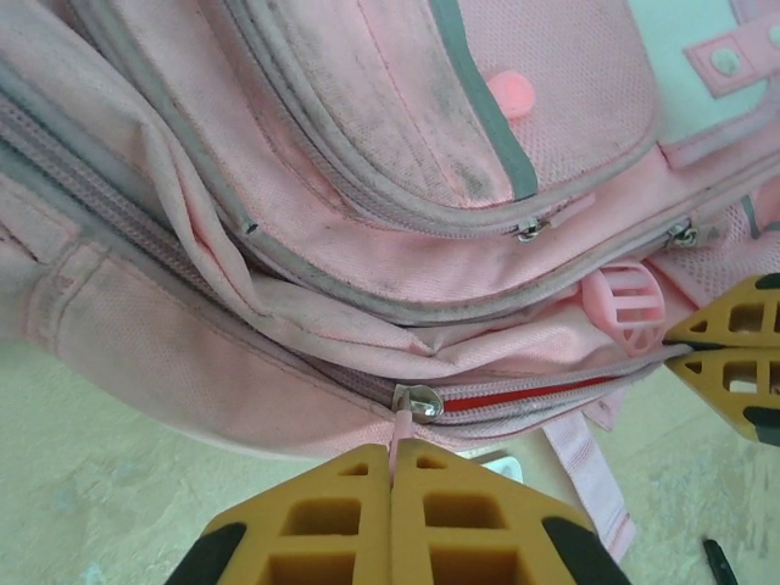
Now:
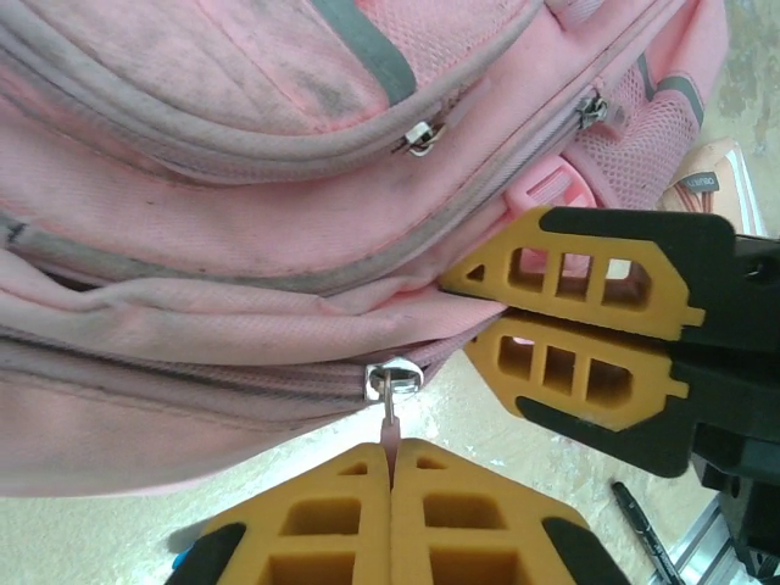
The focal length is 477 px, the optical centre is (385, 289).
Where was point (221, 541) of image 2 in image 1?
on the gripper
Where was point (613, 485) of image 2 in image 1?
[705, 542]
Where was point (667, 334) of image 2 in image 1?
out of view
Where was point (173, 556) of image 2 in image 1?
hidden
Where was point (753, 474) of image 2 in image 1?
out of view
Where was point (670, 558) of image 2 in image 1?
out of view
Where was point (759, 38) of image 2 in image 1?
out of view
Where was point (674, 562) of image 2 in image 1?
out of view
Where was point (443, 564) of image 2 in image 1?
on the gripper
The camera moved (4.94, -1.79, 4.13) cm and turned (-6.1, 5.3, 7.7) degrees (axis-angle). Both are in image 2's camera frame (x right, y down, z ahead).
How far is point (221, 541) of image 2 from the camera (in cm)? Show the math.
In image 1: it moves with the camera, so can't triangulate
Depth ≈ 6.0 cm
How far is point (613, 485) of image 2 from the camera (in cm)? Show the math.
In image 1: (705, 542)
Lens distortion: small
Without the rotation = (705, 542) rotated by (6.1, -5.3, -7.7) degrees = (657, 431)
Disparity in y = 431 − 485 = -54 px
Pixels from centre = 431 − 289 = 142 px
Depth = (focal length × move down − pixels from centre × move ahead) ÷ disparity = (477 × (-1.79) − 142 × 4.13) ÷ (-54) = (-853.83 − 586.46) ÷ (-54) = -1440.29 ÷ (-54) = 26.7 cm
